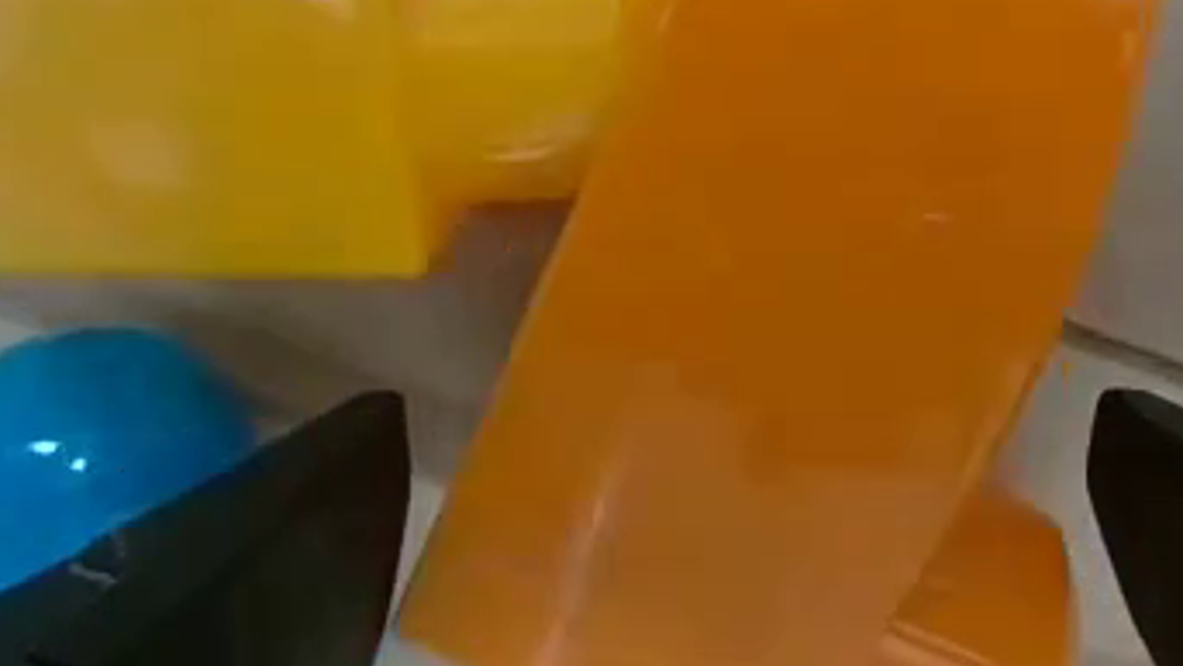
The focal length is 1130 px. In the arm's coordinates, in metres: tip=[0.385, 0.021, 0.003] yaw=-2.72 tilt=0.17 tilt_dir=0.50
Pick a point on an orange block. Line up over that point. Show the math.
Orange block: at (826, 246)
Spot straight below the gripper: (779, 449)
Gap right in the image ≈ 0.004 m
Gap up in the image ≈ 0.028 m
Image right, in the arm's axes = (cos(yaw), sin(yaw)) = (cos(-2.72), sin(-2.72)) = (-0.912, -0.409)
Image up, in the arm's axes = (-sin(yaw), cos(yaw)) = (0.409, -0.912)
Move = gap right × image right + gap up × image up = 0.004 × (-0.912, -0.409) + 0.028 × (0.409, -0.912) = (0.008, -0.027) m
Goal = tip + move = (0.385, 0.021) + (0.008, -0.027) = (0.393, -0.006) m
Distance to move = √(0.008² + (-0.027)²) = 0.028 m
Lined up before the move (within 0.02 m)? 0.028 ≥ 0.02, so no
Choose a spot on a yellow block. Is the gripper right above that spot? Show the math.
Yellow block: at (274, 56)
Spot straight below the gripper: (779, 449)
Gap right in the image ≈ -0.038 m
Gap up in the image ≈ 0.040 m
Image right, in the arm's axes = (cos(yaw), sin(yaw)) = (cos(-2.72), sin(-2.72)) = (-0.912, -0.409)
Image up, in the arm's axes = (-sin(yaw), cos(yaw)) = (0.409, -0.912)
Move = gap right × image right + gap up × image up = -0.038 × (-0.912, -0.409) + 0.040 × (0.409, -0.912) = (0.051, -0.021) m
Goal = tip + move = (0.385, 0.021) + (0.051, -0.021) = (0.436, 0.000) m
Distance to move = √(0.051² + (-0.021)²) = 0.055 m
Lined up (within 0.02 m)? 0.055 ≥ 0.02, so no
